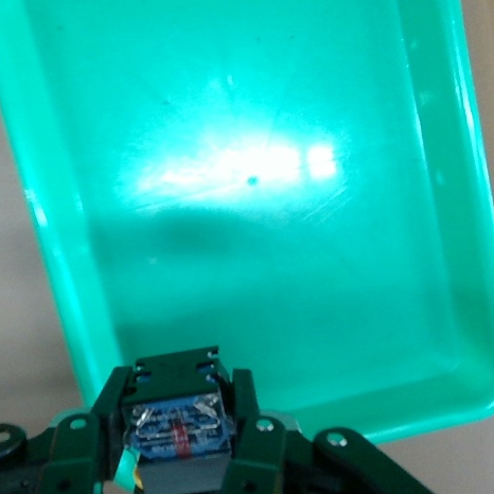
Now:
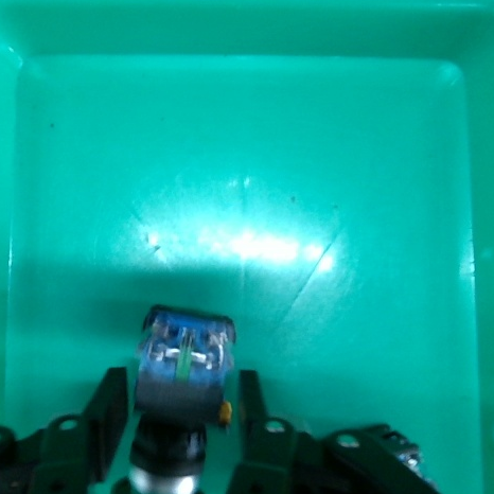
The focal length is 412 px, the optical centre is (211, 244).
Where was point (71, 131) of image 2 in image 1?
[77, 30]
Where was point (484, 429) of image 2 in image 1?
[432, 178]
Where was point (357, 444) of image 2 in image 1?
on the gripper
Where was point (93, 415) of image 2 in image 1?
on the gripper
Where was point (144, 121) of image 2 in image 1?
[130, 7]
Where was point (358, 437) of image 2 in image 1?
on the gripper
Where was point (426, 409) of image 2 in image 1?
[388, 175]
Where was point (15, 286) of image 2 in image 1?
[71, 158]
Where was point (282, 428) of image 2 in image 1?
on the gripper
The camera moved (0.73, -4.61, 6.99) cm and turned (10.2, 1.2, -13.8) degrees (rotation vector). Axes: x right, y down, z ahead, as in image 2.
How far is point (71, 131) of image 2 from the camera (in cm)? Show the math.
Match in image 1: (77, 30)
Lens distortion: small
Without the rotation = (77, 30) rotated by (-10.2, -1.2, 13.8) degrees = (121, 90)
Shift in x = 121 − 71 = 50 px
Pixels from centre = 121 − 211 = -90 px
Depth = (focal length × move right − pixels from centre × move ahead) ÷ shift = (412 × 0.73 − (-90) × 6.99) ÷ 50 = (300.76 − (-629.1)) ÷ 50 = 929.86 ÷ 50 = 18.6 cm
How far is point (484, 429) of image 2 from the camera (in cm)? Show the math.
Match in image 1: (432, 178)
Lens distortion: small
Without the rotation = (432, 178) rotated by (-10.2, -1.2, 13.8) degrees = (421, 304)
Shift in y = 304 − 429 = -125 px
Pixels from centre = 304 − 244 = 60 px
Depth = (focal length × move down − pixels from centre × move ahead) ÷ shift = (412 × (-4.61) − 60 × 6.99) ÷ (-125) = (-1899.32 − 419.4) ÷ (-125) = -2318.72 ÷ (-125) = 18.5 cm
